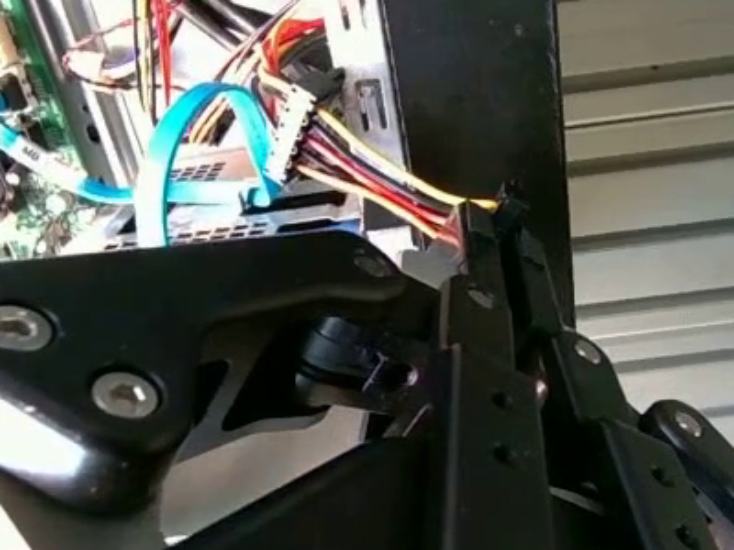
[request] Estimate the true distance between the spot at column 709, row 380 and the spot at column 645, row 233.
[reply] 10.5 centimeters.
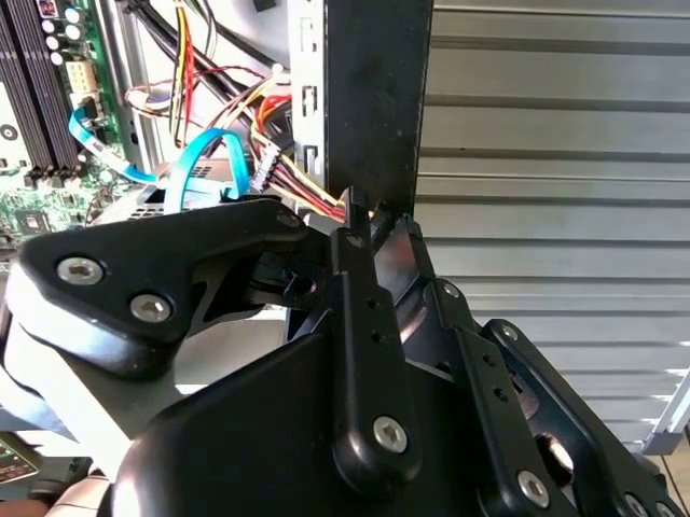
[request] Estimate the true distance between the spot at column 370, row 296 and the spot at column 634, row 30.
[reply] 33.6 centimeters.
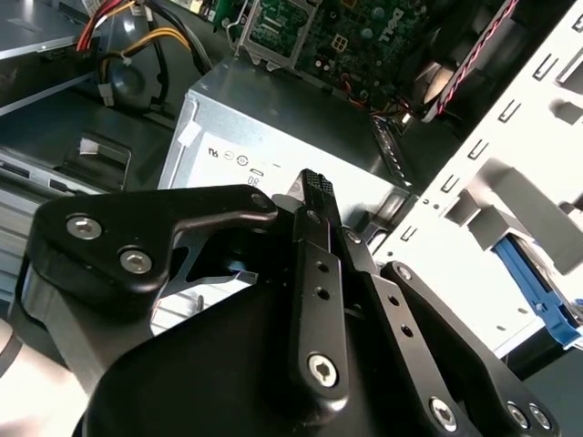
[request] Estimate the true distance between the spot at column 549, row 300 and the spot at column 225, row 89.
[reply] 30.6 centimeters.
